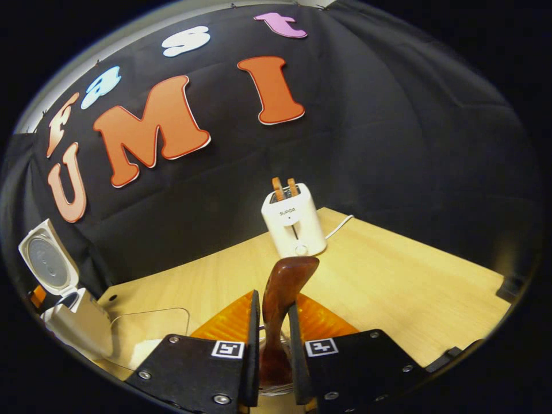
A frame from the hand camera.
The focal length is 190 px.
### Estimate how far from the lens the brown wooden spoon seen at x=282, y=293 is. (Unit: inches) Format: JSON
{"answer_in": 3.9}

### Estimate how far from the lens the wooden table seen at x=403, y=287 is. (Unit: inches) Format: JSON
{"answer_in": 9.2}

### which is nearer, the white toaster seen at x=293, y=221 or point x=348, y=85
Format: JSON
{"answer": "white toaster seen at x=293, y=221"}

